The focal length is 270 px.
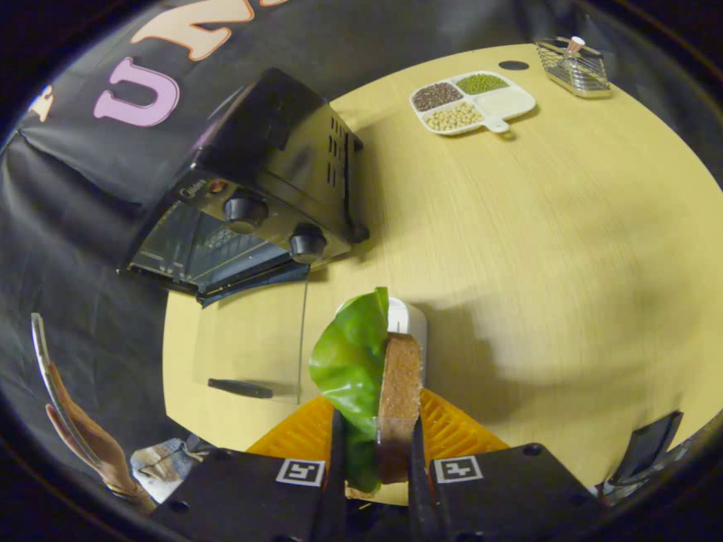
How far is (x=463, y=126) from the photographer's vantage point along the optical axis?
0.902 feet

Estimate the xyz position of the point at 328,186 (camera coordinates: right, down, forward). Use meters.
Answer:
(-0.036, -0.103, 0.275)

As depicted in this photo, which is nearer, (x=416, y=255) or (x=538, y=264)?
(x=538, y=264)

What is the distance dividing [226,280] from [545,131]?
0.48 m

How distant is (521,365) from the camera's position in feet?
0.60

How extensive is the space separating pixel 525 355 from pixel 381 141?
351 mm

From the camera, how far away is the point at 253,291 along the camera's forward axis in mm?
383

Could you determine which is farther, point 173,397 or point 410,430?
point 173,397

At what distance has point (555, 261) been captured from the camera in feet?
0.63

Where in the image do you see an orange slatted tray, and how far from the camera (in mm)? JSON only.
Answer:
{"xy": [455, 433], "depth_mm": 83}

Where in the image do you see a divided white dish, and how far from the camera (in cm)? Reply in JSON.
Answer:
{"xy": [473, 102], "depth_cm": 27.5}

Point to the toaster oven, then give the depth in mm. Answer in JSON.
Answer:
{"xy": [254, 195], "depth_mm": 197}

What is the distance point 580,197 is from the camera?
19.1 cm

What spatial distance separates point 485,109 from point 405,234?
22.5cm

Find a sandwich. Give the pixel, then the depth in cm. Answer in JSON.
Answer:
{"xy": [380, 379], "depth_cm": 10.2}

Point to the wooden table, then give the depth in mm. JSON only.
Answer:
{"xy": [571, 262], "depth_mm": 184}

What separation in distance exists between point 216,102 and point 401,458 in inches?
31.77

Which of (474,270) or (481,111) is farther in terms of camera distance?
(481,111)

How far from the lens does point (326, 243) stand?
0.27 m

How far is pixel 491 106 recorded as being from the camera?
261 mm

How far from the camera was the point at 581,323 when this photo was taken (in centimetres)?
16.6

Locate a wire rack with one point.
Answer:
(573, 67)

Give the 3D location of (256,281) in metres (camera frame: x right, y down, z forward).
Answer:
(-0.139, 0.015, 0.341)
